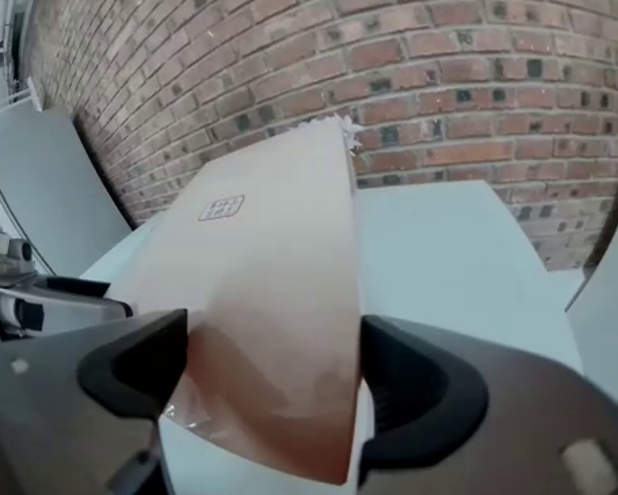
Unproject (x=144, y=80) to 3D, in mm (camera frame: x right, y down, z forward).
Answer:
(-520, -534, 392)

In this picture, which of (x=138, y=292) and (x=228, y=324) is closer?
(x=228, y=324)

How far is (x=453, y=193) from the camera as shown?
0.377m

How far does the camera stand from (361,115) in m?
0.390

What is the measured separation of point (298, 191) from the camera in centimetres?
11.9

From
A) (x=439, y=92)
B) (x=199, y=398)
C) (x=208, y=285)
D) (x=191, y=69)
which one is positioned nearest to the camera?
(x=199, y=398)

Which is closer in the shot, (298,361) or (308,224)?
(298,361)

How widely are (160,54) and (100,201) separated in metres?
0.855

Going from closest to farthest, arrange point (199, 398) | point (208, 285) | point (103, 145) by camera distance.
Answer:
point (199, 398) → point (208, 285) → point (103, 145)

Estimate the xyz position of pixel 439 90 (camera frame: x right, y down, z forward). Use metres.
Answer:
(0.279, -0.299, 0.313)

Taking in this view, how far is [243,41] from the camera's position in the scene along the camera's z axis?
309 millimetres

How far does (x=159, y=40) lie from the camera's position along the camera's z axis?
29.9 centimetres

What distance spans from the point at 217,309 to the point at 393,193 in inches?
17.28

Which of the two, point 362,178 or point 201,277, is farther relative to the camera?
point 362,178

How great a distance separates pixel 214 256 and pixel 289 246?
45 mm

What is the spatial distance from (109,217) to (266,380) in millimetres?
1286

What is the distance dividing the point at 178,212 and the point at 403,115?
45.6 centimetres

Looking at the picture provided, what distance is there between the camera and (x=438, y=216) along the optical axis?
1.124ft

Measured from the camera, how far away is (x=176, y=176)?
644 millimetres

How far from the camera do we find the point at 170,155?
0.582 metres

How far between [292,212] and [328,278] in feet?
0.145

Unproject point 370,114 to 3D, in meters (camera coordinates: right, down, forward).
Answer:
(0.143, -0.279, 0.384)

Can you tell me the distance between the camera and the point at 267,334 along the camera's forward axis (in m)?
0.078
